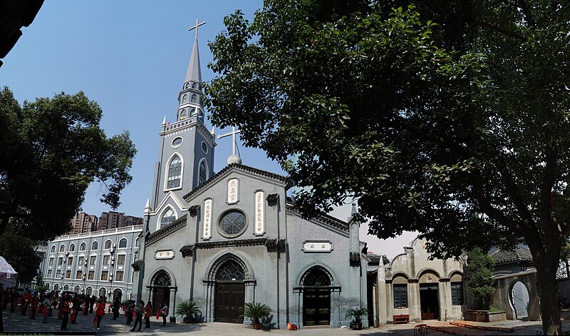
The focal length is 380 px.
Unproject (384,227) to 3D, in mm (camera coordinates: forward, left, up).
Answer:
(11461, -2987, -1777)

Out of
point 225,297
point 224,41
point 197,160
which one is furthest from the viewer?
point 197,160

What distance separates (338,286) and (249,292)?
5.35m

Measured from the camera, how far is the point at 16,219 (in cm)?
2055

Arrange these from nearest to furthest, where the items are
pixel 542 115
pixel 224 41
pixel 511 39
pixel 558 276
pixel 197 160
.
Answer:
pixel 542 115
pixel 511 39
pixel 224 41
pixel 558 276
pixel 197 160

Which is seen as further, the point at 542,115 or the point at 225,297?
the point at 225,297

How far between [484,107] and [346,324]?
639 inches

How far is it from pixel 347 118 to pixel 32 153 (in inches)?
648

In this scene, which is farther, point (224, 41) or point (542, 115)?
point (224, 41)

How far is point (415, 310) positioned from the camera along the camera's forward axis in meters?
23.2

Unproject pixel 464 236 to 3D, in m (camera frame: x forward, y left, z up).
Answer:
(12.25, -5.78, -2.20)

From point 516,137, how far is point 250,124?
7513 millimetres

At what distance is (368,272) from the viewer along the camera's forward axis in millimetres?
25516

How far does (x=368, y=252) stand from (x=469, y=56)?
3136 cm

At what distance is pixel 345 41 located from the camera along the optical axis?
29.9 feet

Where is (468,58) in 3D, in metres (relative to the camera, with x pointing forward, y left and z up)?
(8.56, -4.12, 2.46)

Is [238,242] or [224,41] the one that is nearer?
[224,41]

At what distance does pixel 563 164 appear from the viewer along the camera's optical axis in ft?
33.9

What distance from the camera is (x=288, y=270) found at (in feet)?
74.0

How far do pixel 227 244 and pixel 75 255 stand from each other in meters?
43.4

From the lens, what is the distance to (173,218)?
3969cm

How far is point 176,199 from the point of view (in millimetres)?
40344

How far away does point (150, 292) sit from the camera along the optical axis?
26250 mm
